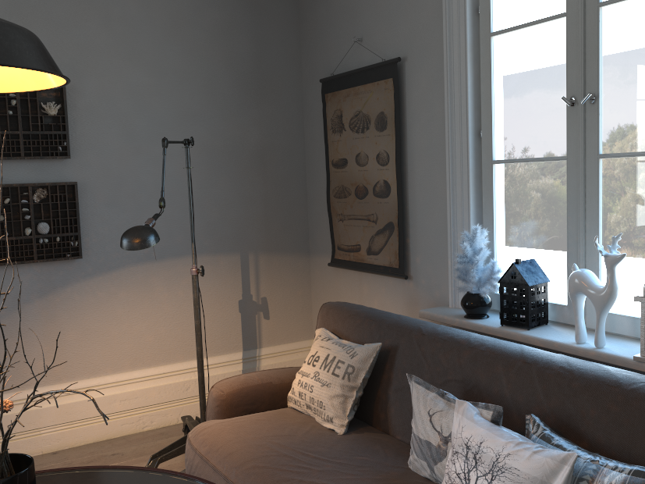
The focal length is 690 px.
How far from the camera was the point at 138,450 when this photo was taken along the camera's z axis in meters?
3.74

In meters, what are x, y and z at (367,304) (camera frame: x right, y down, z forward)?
(0.26, 0.36, 4.00)

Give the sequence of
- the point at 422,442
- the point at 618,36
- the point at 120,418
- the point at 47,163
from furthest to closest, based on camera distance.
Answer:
the point at 120,418
the point at 47,163
the point at 618,36
the point at 422,442

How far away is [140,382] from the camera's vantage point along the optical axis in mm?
4016

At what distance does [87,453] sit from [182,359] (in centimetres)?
74

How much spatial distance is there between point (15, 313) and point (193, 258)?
1.10 m

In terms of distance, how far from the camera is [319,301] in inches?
177

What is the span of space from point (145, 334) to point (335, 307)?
1.39 m

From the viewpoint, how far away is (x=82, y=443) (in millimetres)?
3850

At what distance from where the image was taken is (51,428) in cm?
377

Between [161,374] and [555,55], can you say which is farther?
[161,374]

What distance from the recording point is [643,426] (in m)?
1.78

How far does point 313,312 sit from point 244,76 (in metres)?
1.57

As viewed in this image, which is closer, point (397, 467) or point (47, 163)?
point (397, 467)

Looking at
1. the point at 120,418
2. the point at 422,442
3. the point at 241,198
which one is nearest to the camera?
the point at 422,442

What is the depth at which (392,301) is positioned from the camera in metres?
3.78

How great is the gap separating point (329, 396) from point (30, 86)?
1.59 metres

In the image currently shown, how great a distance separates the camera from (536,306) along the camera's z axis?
9.12 ft

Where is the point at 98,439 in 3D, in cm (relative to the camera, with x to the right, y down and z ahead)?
(-125, 110, 389)

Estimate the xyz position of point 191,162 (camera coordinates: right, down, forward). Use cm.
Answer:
(-77, -47, 412)

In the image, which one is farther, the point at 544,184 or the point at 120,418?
the point at 120,418

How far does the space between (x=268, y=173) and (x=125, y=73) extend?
1030mm

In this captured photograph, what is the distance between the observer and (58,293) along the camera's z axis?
12.4 feet
